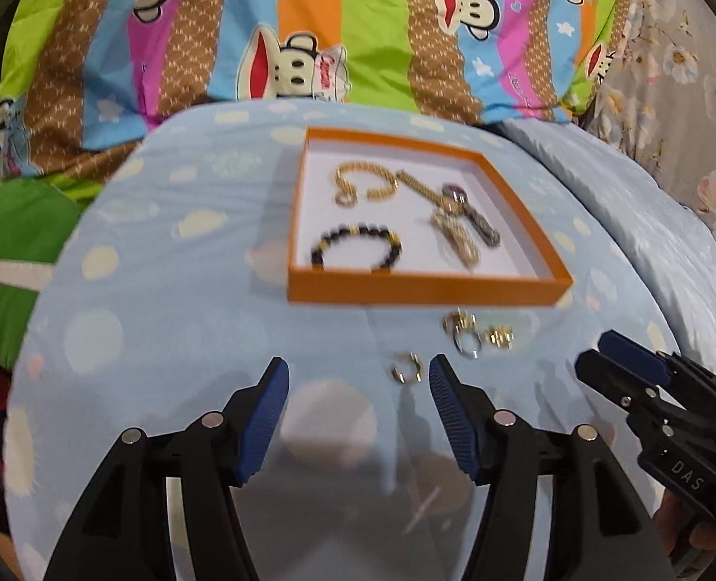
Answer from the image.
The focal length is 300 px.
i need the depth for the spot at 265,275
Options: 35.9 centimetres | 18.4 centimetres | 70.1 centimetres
18.4 centimetres
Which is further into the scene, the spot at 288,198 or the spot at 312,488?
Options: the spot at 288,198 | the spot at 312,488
the spot at 288,198
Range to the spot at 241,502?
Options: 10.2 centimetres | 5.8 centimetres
10.2 centimetres
